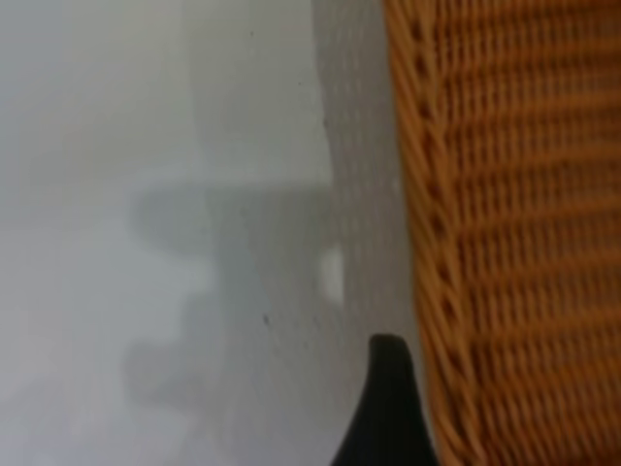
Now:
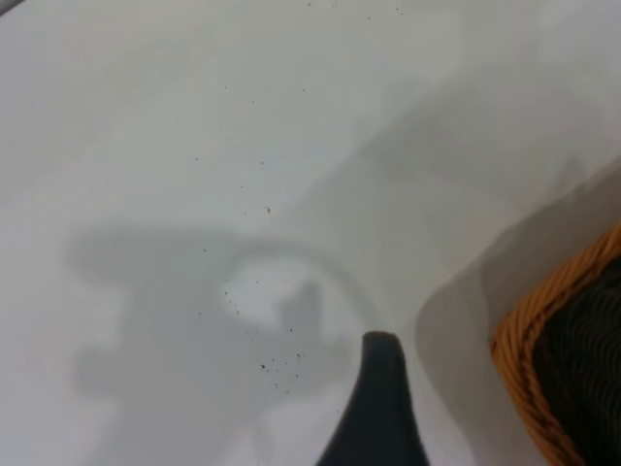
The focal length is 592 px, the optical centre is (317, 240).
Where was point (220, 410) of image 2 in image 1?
[198, 339]
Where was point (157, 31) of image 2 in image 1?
out of view
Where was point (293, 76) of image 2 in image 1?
out of view
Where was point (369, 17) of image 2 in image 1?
out of view
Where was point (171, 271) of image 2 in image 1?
[186, 152]
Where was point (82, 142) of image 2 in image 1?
out of view
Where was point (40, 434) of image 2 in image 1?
out of view
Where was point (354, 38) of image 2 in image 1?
out of view
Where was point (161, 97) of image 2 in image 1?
out of view
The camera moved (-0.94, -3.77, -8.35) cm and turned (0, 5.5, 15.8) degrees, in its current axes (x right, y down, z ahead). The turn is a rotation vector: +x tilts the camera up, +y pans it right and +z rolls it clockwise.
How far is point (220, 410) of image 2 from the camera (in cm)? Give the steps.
Same point in image 1: (198, 339)
Lens distortion: small
Corrected for the turn = (198, 339) rotated by (0, -5.5, -15.8) degrees = (171, 378)
Shift in x = 171 - 220 = -49 px
Pixels from centre = 171 - 317 = -146 px
Depth = (focal length · move right - pixels from centre · move ahead) / shift = (592 · (-0.94) - (-146) · (-8.35)) / (-49) = (-556.48 - 1219.1) / (-49) = -1775.58 / (-49) = 36.2 cm
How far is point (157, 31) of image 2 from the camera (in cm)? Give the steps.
Same point in image 1: out of view, so can't triangulate
Depth by eye ≈ 36.1 cm
